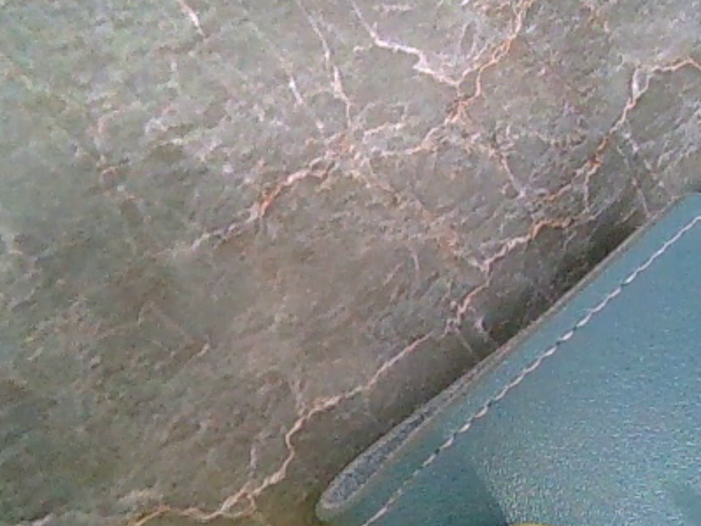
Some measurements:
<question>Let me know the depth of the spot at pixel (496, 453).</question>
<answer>About 0.085 m</answer>
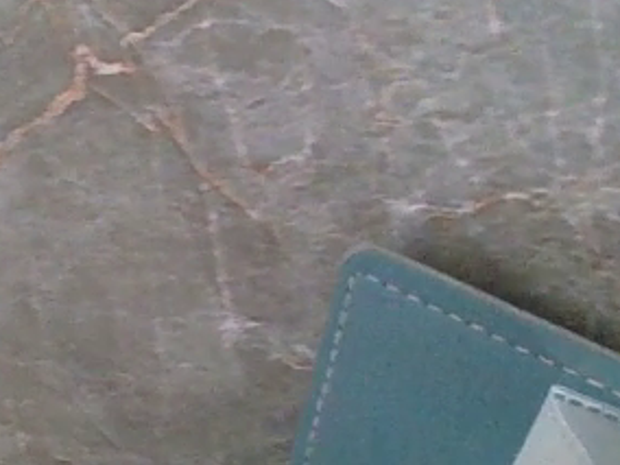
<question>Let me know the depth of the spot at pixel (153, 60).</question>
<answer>About 0.142 m</answer>
